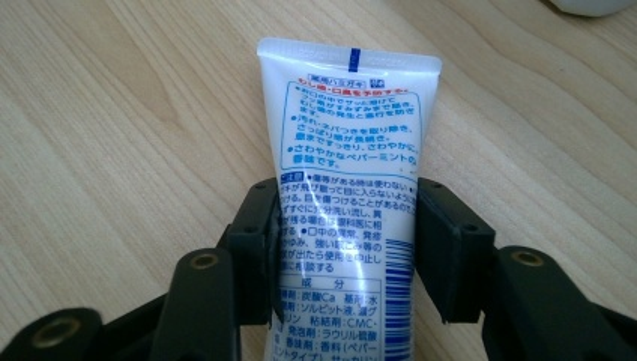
How far into the scene is the tube near 349,167, counting from the camera, in centimetres? -> 8.1
How far into the scene is the surface at 166,115, counting from the camera, in centimetres? -> 11.7
How far into the scene is the surface at 322,200, counting from the camera, in centimetres? -> 7.9
How far into the scene is the surface at 537,269, counting from the camera, in centimetres? -> 6.1
How far into the scene is the surface at 534,32, counting from the camera, in centimetres? -> 12.3
How far into the scene is the surface at 523,304, counting from the camera, in centimetres? -> 5.3
Distance of the surface at 379,140 from the lens, in centimetres? -> 8.4
What depth would a depth sensor at the camera report for the surface at 421,106, in centimetres? -> 8.8
